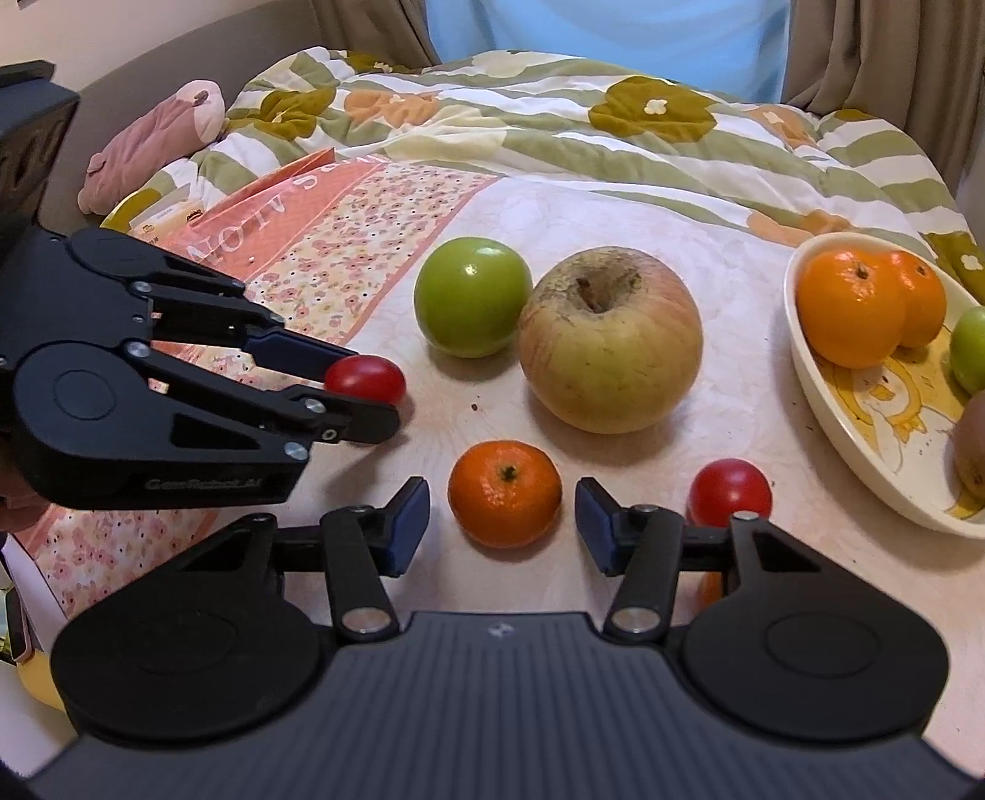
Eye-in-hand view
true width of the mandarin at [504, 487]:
0.04 m.
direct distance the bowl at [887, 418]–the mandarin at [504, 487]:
0.19 m.
